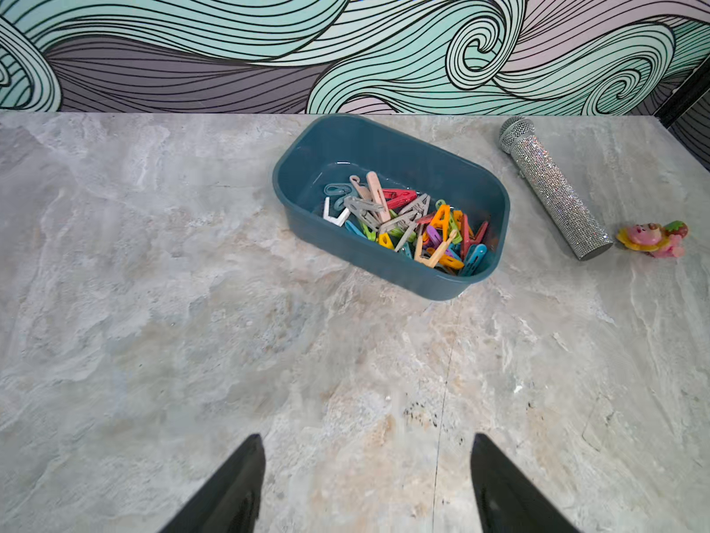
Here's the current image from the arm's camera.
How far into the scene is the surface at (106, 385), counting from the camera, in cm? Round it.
Somewhere near 26 centimeters.
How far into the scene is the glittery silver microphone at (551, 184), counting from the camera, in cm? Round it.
Somewhere near 40 centimeters.
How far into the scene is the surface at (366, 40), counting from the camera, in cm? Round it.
Somewhere near 43 centimeters.
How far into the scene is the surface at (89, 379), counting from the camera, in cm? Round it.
Somewhere near 26 centimeters.
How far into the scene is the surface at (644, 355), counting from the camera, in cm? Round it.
Somewhere near 32 centimeters.
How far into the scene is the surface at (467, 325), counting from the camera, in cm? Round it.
Somewhere near 32 centimeters.
